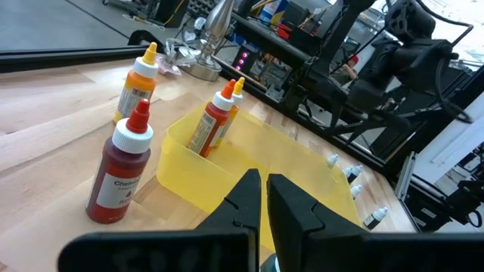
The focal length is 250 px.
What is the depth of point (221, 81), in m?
0.742
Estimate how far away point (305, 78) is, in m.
0.697
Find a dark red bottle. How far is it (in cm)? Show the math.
Position in the image: (122, 170)
Edges: (102, 154), (144, 168)
Size in the image = sqrt((144 - 102)^2 + (168 - 154)^2) = 44 px
Real size ≈ 3.4 cm
Distance = focal length * real size / size in the image = 250 * 3.4 / 44 = 19.3 cm
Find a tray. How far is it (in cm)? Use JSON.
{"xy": [249, 162], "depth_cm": 44.5}
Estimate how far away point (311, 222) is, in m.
0.063
